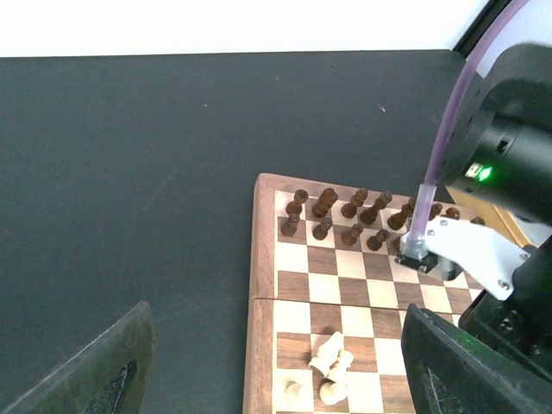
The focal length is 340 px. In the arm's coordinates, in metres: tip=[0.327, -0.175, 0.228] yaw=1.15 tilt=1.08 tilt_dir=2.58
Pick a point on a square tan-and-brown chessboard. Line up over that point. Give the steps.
Square tan-and-brown chessboard: pixel (315, 288)
Going straight down, the gripper lands at: (209, 402)
Gap right in the image ≈ 0.083 m
Gap up in the image ≈ 0.095 m
Image right, in the arm's axes = (cos(yaw), sin(yaw)) = (cos(1.15), sin(1.15)) = (0.408, 0.913)
Image up, in the arm's axes = (-sin(yaw), cos(yaw)) = (-0.913, 0.408)
Move = gap right * image right + gap up * image up = 0.083 * (0.408, 0.913) + 0.095 * (-0.913, 0.408) = (-0.053, 0.115) m
Target = tip + move = (0.327, -0.175) + (-0.053, 0.115) = (0.274, -0.060) m
Length of the move = sqrt((-0.053)^2 + 0.115^2) = 0.127 m
Lined up already (within 0.02 m)? 0.127 >= 0.02, so no
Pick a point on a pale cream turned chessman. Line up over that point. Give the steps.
Pale cream turned chessman: pixel (326, 355)
Going straight down, the gripper lands at: (209, 402)
Gap right in the image ≈ 0.087 m
Gap up in the image ≈ 0.033 m
Image right, in the arm's axes = (cos(yaw), sin(yaw)) = (cos(1.15), sin(1.15)) = (0.408, 0.913)
Image up, in the arm's axes = (-sin(yaw), cos(yaw)) = (-0.913, 0.408)
Move = gap right * image right + gap up * image up = 0.087 * (0.408, 0.913) + 0.033 * (-0.913, 0.408) = (0.005, 0.093) m
Target = tip + move = (0.327, -0.175) + (0.005, 0.093) = (0.332, -0.082) m
Length of the move = sqrt(0.005^2 + 0.093^2) = 0.093 m
Lined up already (within 0.02 m)? 0.093 >= 0.02, so no
